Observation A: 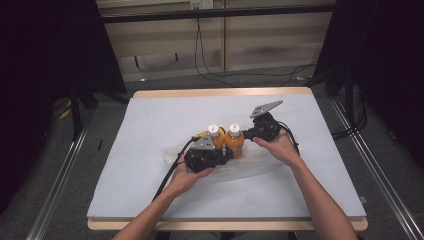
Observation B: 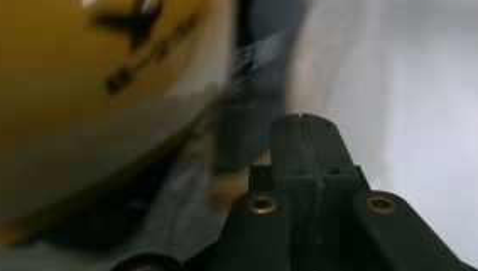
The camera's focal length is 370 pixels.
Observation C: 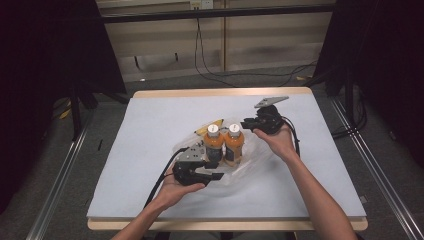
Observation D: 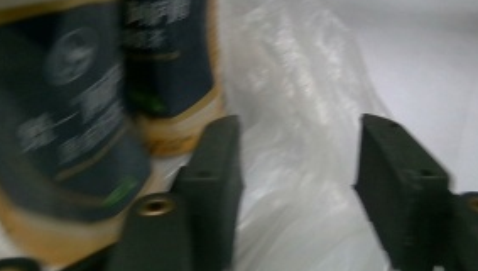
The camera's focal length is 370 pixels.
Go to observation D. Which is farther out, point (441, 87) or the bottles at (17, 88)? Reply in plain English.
I think point (441, 87).
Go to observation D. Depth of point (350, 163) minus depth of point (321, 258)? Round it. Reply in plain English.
3cm farther.
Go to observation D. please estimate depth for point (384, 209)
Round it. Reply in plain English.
8cm or so.
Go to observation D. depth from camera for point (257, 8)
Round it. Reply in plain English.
Close to 27cm.
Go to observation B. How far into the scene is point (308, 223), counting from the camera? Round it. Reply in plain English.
Maybe 8cm.
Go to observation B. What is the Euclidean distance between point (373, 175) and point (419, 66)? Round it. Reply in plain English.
Roughly 9cm in a straight line.
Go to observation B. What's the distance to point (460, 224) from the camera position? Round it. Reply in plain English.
Approximately 16cm.
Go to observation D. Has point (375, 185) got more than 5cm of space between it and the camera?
yes
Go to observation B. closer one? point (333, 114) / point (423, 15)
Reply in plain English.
Point (333, 114).
